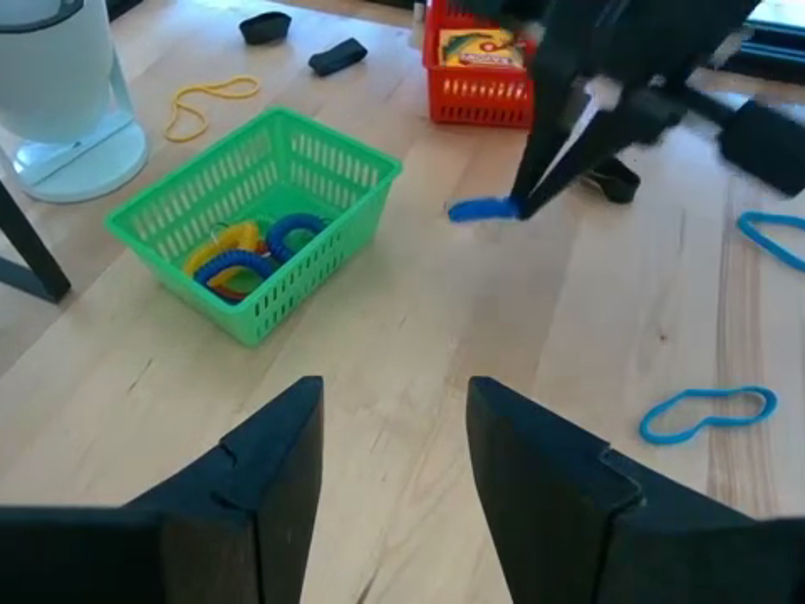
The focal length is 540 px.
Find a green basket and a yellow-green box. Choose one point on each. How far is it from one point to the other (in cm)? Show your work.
Green basket: pixel (304, 252), depth ≈ 29.5 cm
Yellow-green box: pixel (483, 47), depth ≈ 49.6 cm
Gap in the image plane ≈ 25.7 cm
Depth gap = 49.6 - 29.5 = 20.1 cm
Distance = √(gap in the image plane² + depth gap²) = √(25.7² + 20.1²) = 32.6 cm
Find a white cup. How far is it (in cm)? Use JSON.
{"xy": [37, 76], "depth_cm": 32.7}
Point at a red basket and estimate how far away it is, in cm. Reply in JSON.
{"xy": [483, 93], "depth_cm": 43.3}
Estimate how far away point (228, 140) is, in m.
0.359
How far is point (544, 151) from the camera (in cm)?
28.0
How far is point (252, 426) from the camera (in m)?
0.080
